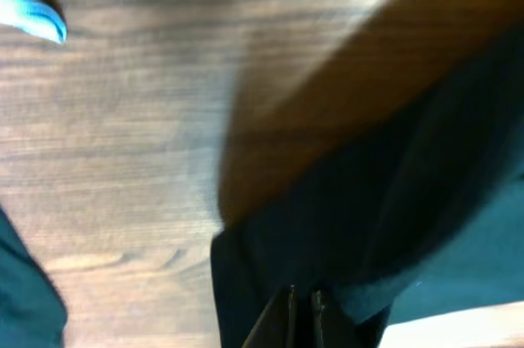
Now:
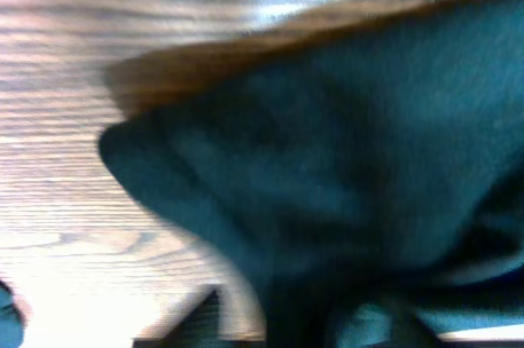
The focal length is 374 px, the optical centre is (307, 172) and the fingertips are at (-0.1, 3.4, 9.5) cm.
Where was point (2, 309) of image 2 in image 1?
[57, 332]
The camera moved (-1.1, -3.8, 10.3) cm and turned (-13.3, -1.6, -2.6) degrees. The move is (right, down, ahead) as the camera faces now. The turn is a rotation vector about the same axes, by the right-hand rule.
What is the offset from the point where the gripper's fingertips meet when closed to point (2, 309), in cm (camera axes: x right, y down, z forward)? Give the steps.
In image 1: (57, 332)
Lens distortion: small
With the camera's turn undone = (57, 332) rotated by (13.3, 1.6, 2.6) degrees = (82, 225)
Disparity in y = 225 - 309 = -84 px
Pixels from centre = 225 - 172 = 53 px
Depth = (focal length · move down - pixels from centre · move ahead) / disparity = (374 · (-3.8) - 53 · 10.3) / (-84) = (-1421.2 - 545.9) / (-84) = -1967.1 / (-84) = 23.4 cm
Right of the camera ≈ -19.3 cm
Down from the camera ≈ 8.8 cm
From the fingertips = (right, down, depth) - fingertips = (-19.3, 8.8, 23.4) - (-0.1, 3.4, 9.5) = (-19.2, 5.4, 13.9) cm
Between the fingers? no
